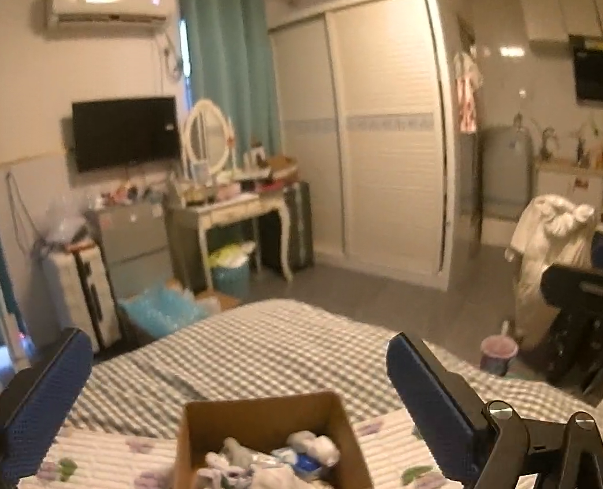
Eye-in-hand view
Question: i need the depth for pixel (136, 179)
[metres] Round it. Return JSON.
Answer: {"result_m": 2.1}

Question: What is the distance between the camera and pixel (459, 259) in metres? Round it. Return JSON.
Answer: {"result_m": 2.5}

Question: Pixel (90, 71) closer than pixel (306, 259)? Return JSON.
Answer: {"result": true}

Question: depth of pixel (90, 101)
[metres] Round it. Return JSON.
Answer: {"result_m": 1.7}

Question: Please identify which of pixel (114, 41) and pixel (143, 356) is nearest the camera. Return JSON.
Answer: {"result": "pixel (143, 356)"}

